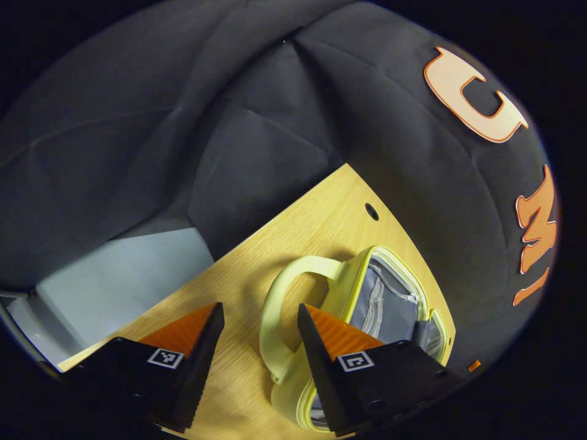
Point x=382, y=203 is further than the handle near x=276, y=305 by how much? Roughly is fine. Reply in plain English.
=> I'd say 0.45 m.
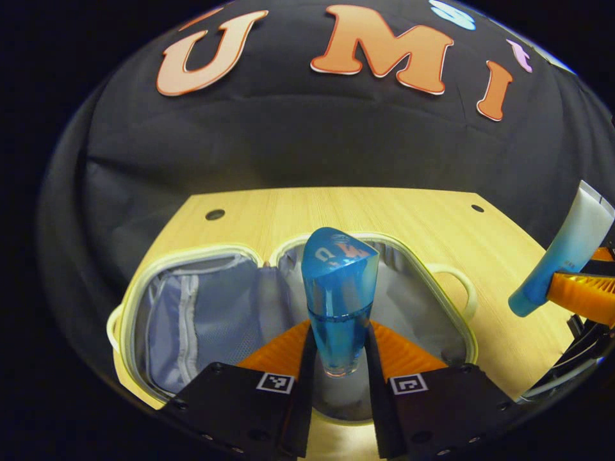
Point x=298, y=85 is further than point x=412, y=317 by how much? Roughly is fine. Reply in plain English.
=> I'd say 0.13 m.
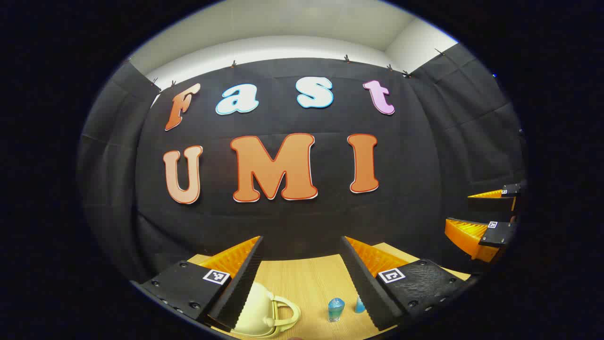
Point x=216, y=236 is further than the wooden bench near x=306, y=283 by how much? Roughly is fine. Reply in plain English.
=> I'd say 0.16 m.
